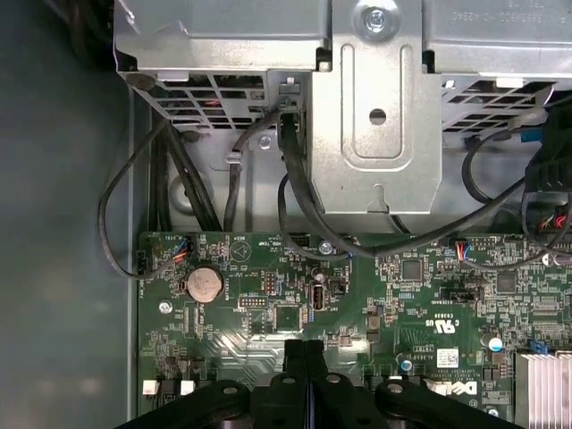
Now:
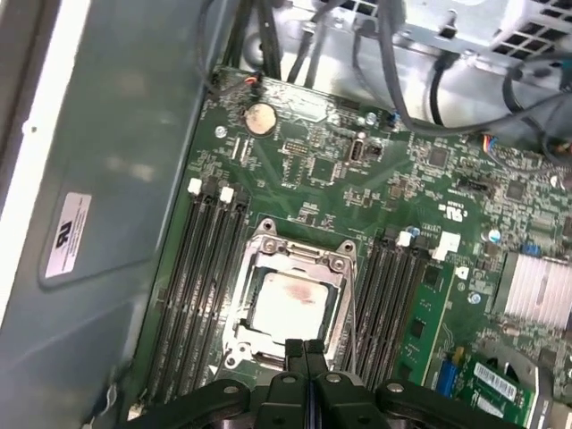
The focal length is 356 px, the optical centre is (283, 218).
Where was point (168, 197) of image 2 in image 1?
[125, 400]
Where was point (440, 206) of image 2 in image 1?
[427, 323]
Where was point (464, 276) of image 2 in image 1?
[473, 391]
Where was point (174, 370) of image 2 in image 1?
out of view
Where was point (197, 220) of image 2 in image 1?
hidden
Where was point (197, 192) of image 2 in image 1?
[154, 392]
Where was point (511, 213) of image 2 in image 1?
[508, 307]
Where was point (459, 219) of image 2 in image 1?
[452, 330]
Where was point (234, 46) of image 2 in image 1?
[158, 199]
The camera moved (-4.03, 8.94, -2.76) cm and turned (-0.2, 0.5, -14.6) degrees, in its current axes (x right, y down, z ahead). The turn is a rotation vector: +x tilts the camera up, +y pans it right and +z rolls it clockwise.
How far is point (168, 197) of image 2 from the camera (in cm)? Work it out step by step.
In image 1: (125, 400)
Lens distortion: small
Corrected for the turn = (125, 400) rotated by (0.2, -0.5, 14.6) degrees = (81, 353)
Disparity in y = 353 − 197 = 156 px
Pixels from centre = 353 − 218 = 135 px
Depth = (focal length × move down − pixels from centre × move ahead) / disparity = (356 × 8.94 − 135 × (-2.76)) / 156 = (3182.64 − (-372.6)) / 156 = 3555.24 / 156 = 22.8 cm
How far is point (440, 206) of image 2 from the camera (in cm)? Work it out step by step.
In image 1: (427, 323)
Lens distortion: small
Corrected for the turn = (427, 323) rotated by (0.2, -0.5, 14.6) degrees = (392, 354)
Disparity in y = 354 − 206 = 148 px
Pixels from centre = 354 − 218 = 136 px
Depth = (focal length × move down − pixels from centre × move ahead) / disparity = (356 × 8.94 − 136 × (-2.76)) / 148 = (3182.64 − (-375.36)) / 148 = 3558 / 148 = 24.0 cm
